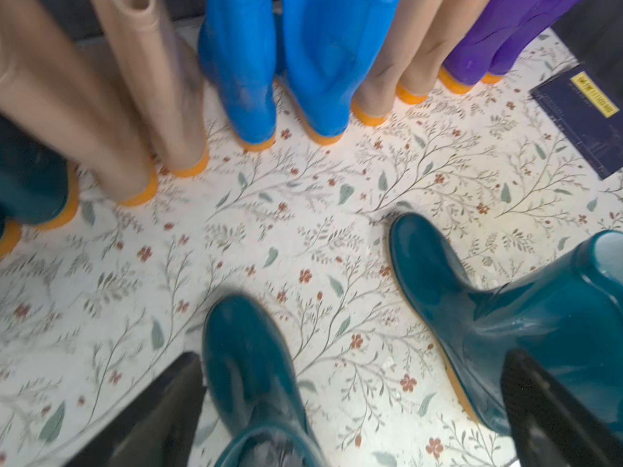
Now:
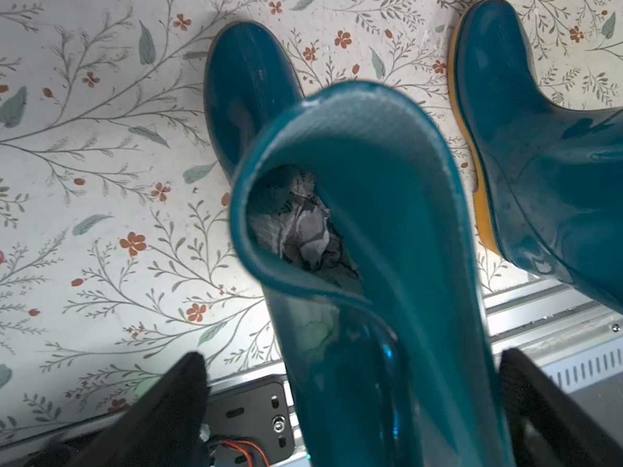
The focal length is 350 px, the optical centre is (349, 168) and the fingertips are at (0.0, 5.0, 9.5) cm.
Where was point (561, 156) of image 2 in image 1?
[483, 332]
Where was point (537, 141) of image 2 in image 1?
[464, 321]
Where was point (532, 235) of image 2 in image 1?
[495, 404]
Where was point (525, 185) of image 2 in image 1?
[471, 360]
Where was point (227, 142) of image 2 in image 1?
[223, 393]
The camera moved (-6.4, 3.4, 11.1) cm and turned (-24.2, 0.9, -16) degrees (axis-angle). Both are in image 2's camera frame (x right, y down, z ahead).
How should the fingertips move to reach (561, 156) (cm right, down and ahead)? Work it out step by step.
In image 1: (483, 332)
Lens distortion: small
Corrected for the turn = (483, 332) rotated by (24.2, -0.9, 16) degrees = (437, 200)
Shift in x = 437 - 561 = -124 px
Pixels from centre = 437 - 349 = 88 px
Depth = (focal length × move right - pixels from centre × move ahead) / shift = (350 × (-6.4) - 88 × 11.1) / (-124) = (-2240 - 976.8) / (-124) = -3216.8 / (-124) = 25.9 cm
Right of the camera = (x - centre x) × depth / focal length = (561 - 349) × 25.9 / 350 = 15.7 cm
Down from the camera = (y - centre y) × depth / focal length = (156 - 168) × 25.9 / 350 = -0.9 cm
Offset = (right, down, depth) - fingertips = (15.7, -0.9, 25.9) - (0.0, 5.0, 9.5) = (15.7, -5.9, 16.4) cm
Would the fingertips close on that exact spot? no
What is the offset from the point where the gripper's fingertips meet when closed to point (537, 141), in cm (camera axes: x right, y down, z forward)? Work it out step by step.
In image 1: (464, 321)
Lens distortion: small
Corrected for the turn = (464, 321) rotated by (24.2, -0.9, 16) degrees = (425, 188)
Shift in x = 425 - 537 = -112 px
Pixels from centre = 425 - 349 = 76 px
Depth = (focal length × move right - pixels from centre × move ahead) / shift = (350 × (-6.4) - 76 × 11.1) / (-112) = (-2240 - 843.6) / (-112) = -3083.6 / (-112) = 27.5 cm
Right of the camera = (x - centre x) × depth / focal length = (537 - 349) × 27.5 / 350 = 14.8 cm
Down from the camera = (y - centre y) × depth / focal length = (141 - 168) × 27.5 / 350 = -2.1 cm
Offset = (right, down, depth) - fingertips = (14.8, -2.1, 27.5) - (0.0, 5.0, 9.5) = (14.8, -7.1, 18.0) cm
Would the fingertips close on that exact spot? no
